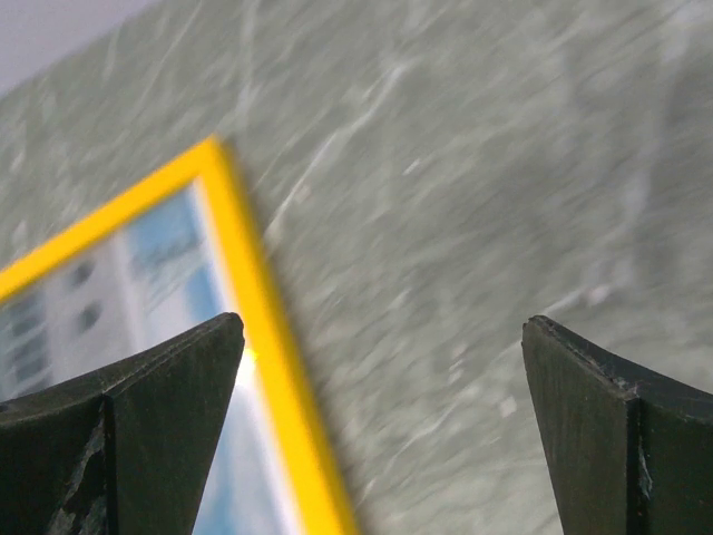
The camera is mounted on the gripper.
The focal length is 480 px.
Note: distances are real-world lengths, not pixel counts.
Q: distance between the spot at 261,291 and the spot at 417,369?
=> 112 mm or so.
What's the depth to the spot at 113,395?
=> It's about 88 mm away.
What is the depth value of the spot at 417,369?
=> Close to 268 mm.
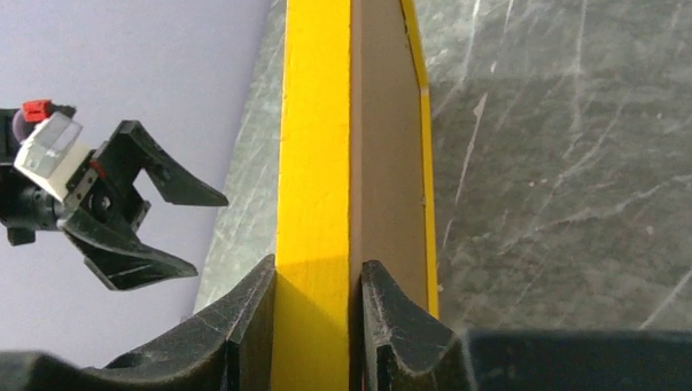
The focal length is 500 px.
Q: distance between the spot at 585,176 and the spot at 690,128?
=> 69 mm or so.
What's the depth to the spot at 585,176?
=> It's about 356 mm away.
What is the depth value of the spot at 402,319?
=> Close to 93 mm.
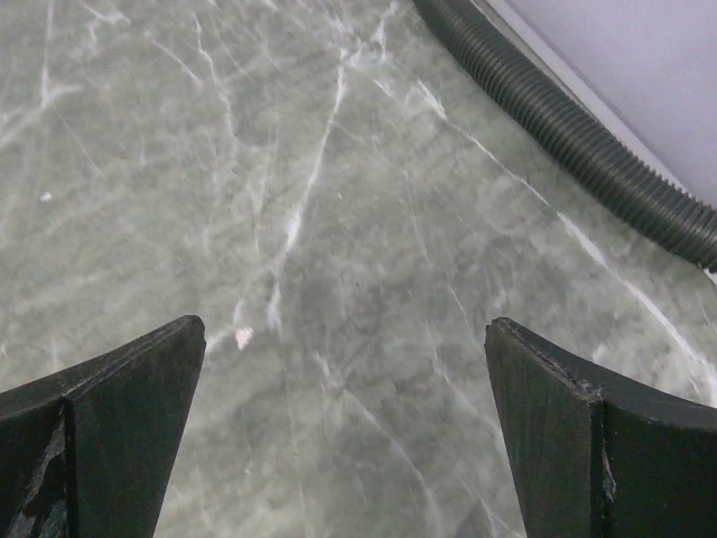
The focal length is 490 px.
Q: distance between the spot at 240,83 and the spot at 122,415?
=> 227 mm or so.
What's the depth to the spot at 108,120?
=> It's about 271 mm away.
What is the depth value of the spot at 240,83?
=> Close to 280 mm.
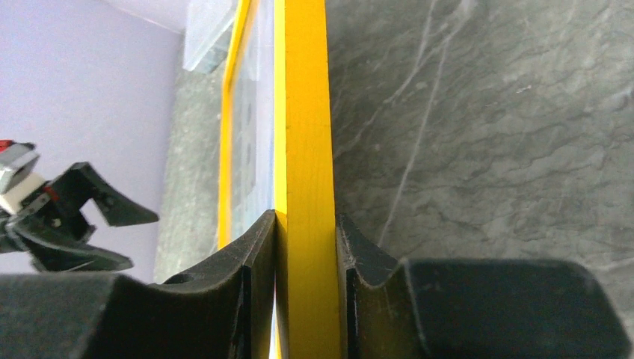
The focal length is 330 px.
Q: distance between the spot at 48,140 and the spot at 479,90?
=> 795 mm or so.
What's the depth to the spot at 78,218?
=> It's about 430 mm away.
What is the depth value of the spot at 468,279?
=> Close to 33 mm.
